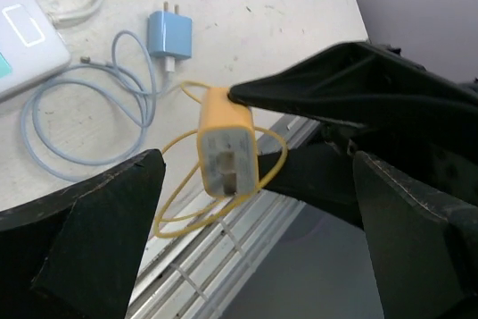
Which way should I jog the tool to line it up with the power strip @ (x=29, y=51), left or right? left
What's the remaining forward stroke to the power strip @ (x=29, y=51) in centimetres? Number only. 12
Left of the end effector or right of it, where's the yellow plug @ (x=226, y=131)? left
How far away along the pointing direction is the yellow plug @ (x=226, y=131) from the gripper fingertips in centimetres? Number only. 2
